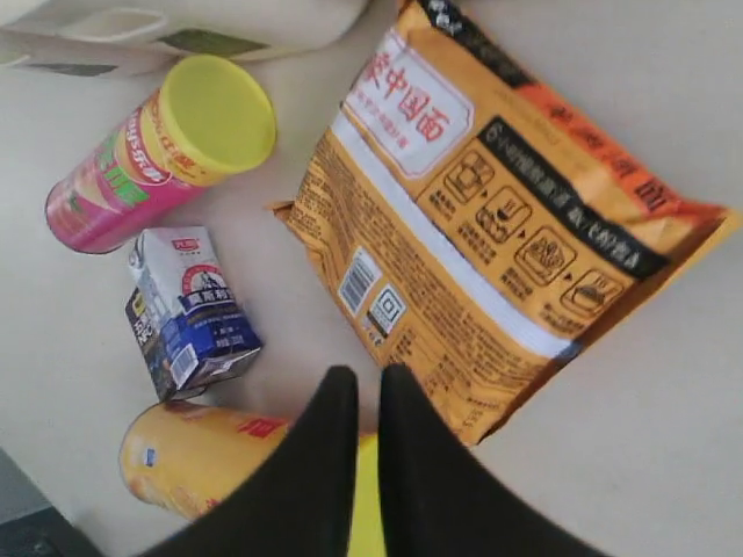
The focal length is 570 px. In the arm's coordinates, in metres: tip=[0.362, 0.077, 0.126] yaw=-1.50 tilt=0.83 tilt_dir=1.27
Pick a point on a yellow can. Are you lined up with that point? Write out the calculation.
Yellow can: at (196, 457)
Where the gripper would land if it went straight down: (573, 337)
Offset right in the picture ≈ -0.202 m
Offset up in the picture ≈ -0.099 m
Picture right, in the arm's axes = (cos(yaw), sin(yaw)) = (cos(-1.50), sin(-1.50)) = (0.071, -0.997)
Picture up, in the arm's axes = (-sin(yaw), cos(yaw)) = (0.997, 0.071)
Move = offset right · picture right + offset up · picture up = -0.202 · (0.071, -0.997) + (-0.099) · (0.997, 0.071) = (-0.113, 0.194) m
Target = tip + move = (0.362, 0.077) + (-0.113, 0.194) = (0.249, 0.271) m
Distance to move = √((-0.113)² + 0.194²) = 0.225 m
Lined up (within 0.02 m)? 0.225 ≥ 0.02, so no
